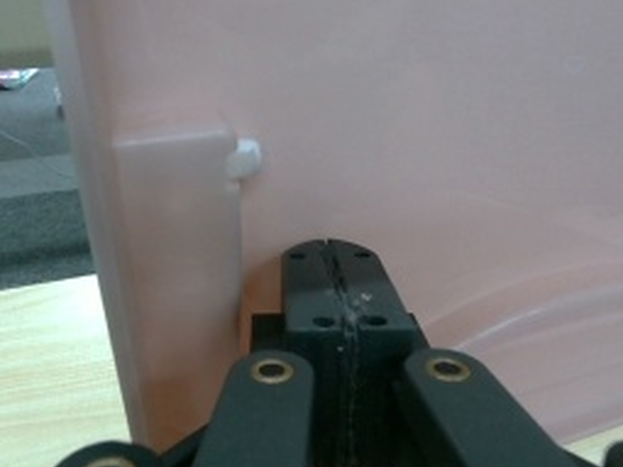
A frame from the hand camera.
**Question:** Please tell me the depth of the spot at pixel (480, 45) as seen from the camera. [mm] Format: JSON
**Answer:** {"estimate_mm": 128}

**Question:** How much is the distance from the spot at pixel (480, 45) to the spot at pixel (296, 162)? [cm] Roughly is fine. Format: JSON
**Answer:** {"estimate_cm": 5}

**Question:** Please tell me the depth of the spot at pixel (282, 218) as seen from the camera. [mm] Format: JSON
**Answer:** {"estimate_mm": 125}

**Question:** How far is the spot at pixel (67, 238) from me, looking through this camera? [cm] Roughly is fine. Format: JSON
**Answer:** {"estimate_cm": 128}

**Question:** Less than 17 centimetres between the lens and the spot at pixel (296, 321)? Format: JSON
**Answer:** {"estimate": true}

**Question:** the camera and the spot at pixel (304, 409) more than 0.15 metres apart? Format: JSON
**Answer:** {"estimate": false}

